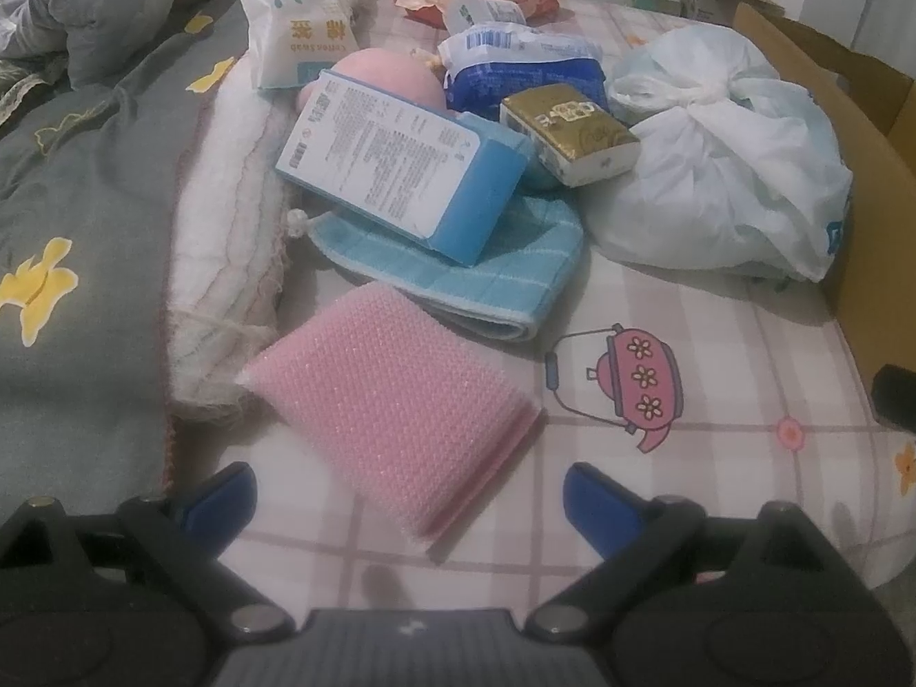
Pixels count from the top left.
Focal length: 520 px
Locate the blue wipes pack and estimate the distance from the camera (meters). (522, 64), 0.325 meters
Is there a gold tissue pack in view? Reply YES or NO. YES
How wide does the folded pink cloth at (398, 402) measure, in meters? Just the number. 0.108
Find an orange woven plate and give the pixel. Not found
